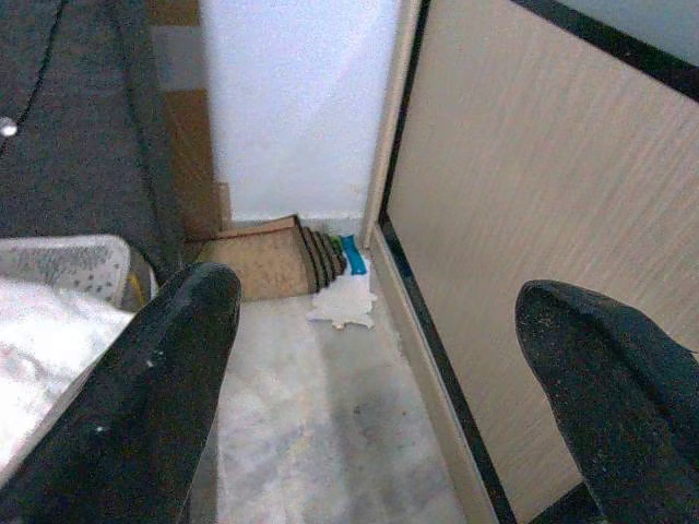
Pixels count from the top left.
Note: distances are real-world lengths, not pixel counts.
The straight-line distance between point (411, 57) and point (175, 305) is 92 centimetres.
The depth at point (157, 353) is 7 centimetres.
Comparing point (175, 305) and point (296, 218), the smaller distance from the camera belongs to point (175, 305).
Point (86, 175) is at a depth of 52 centimetres.
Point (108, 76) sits 47 centimetres from the camera.
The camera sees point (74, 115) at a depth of 48 centimetres.
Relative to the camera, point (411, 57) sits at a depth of 88 centimetres.
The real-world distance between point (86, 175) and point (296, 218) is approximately 59 centimetres.
